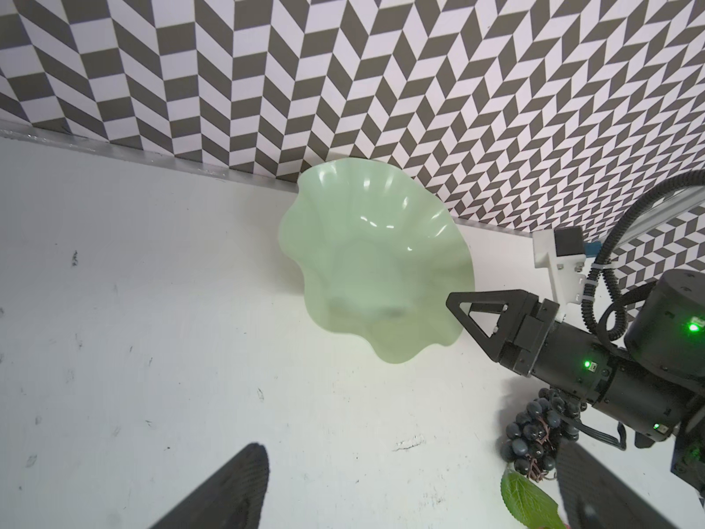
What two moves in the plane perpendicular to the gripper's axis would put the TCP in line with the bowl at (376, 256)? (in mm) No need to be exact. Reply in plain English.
To line the gripper up with the bowl at (376, 256) in its own frame, it should move 21 millimeters left and 59 millimeters down.
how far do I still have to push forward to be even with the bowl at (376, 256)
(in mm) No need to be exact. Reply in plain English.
The along-axis distance from the fingertips to the bowl works out to 285 millimeters.
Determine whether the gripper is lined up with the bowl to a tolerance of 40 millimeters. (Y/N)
N
